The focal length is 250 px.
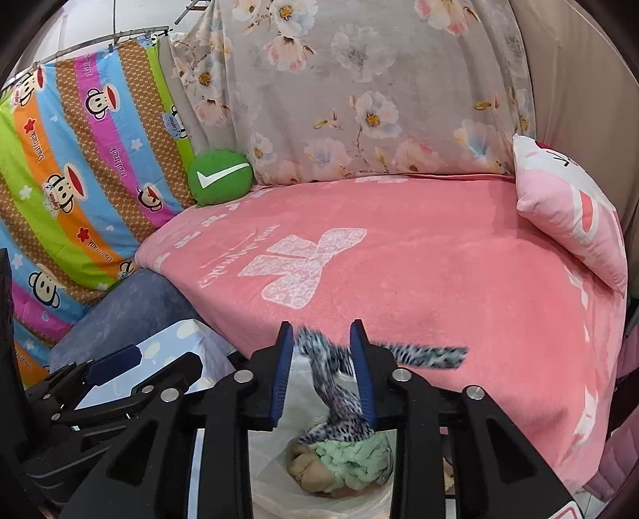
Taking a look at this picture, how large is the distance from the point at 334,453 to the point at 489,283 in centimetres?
37.6

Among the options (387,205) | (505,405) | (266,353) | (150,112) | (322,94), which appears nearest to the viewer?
(266,353)

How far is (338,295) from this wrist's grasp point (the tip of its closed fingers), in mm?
285

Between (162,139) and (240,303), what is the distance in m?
1.039

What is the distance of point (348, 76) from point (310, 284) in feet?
2.254

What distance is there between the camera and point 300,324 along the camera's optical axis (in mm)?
378

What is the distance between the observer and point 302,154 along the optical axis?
0.952 m

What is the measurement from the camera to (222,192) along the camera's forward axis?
1.121m

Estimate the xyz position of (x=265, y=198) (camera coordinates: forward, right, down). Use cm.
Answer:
(99.1, -23.4, -29.2)

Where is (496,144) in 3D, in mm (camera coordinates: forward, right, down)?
(543, 533, -378)

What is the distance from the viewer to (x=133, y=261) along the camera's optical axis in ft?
3.063

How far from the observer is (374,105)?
66.5cm

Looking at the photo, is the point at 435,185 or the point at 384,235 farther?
the point at 435,185

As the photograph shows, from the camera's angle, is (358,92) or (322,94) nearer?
(358,92)

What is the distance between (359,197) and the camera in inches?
28.93

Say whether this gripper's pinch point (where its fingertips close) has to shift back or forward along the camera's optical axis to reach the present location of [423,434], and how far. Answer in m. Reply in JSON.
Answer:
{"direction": "back", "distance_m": 0.079}

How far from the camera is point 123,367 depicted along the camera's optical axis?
138mm

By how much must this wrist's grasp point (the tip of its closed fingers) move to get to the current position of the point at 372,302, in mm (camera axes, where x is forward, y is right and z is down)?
(252, 79, 17)

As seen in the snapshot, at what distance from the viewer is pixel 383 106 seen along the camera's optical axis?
0.651m

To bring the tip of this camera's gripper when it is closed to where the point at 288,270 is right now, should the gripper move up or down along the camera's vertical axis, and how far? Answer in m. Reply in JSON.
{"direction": "up", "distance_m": 0.032}

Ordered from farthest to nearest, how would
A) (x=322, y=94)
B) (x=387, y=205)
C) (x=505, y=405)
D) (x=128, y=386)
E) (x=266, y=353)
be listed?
(x=322, y=94)
(x=387, y=205)
(x=128, y=386)
(x=505, y=405)
(x=266, y=353)

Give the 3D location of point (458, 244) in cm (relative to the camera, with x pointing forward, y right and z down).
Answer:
(42.6, 26.5, -4.5)

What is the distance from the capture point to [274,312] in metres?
0.414

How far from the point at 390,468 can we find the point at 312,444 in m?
0.142

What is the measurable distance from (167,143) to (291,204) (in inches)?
30.60

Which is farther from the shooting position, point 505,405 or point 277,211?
point 277,211

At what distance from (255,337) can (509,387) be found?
1.456 feet
